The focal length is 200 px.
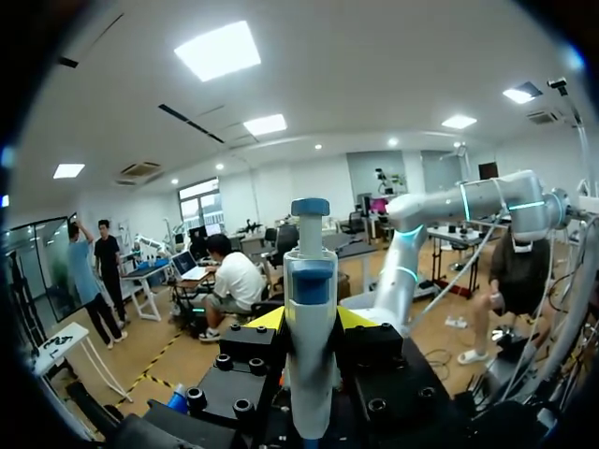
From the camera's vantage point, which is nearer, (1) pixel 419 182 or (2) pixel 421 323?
(2) pixel 421 323

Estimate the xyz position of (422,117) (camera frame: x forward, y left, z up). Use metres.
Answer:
(2.781, -2.102, 2.166)

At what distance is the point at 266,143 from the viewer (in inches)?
137.64

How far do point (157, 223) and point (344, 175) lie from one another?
17.986 ft

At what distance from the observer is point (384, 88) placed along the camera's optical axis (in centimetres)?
193.5

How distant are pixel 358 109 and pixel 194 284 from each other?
3.244 metres

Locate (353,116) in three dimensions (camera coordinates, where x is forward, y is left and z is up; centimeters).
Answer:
(290.7, -75.0, 200.4)

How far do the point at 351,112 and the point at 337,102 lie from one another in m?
0.494

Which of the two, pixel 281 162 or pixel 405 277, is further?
pixel 281 162

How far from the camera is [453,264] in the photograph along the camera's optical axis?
276.7cm

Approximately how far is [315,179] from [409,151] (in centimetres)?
304.7

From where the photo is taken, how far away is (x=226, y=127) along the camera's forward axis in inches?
99.16

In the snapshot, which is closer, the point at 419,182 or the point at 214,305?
the point at 214,305

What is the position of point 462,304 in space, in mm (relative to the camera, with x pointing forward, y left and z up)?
(1657, -1746, -803)

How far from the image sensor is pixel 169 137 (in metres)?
2.100

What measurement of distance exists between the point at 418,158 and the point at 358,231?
3.077m

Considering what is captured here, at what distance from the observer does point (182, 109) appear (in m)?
1.602

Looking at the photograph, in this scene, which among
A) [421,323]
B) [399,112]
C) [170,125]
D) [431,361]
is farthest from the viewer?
[399,112]

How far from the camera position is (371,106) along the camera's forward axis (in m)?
2.493

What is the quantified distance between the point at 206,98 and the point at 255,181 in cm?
357.8

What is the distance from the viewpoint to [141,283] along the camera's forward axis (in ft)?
10.856

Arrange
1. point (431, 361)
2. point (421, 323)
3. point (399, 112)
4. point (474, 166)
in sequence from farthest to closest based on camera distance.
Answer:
point (474, 166), point (399, 112), point (421, 323), point (431, 361)

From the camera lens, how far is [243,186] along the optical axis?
16.991ft
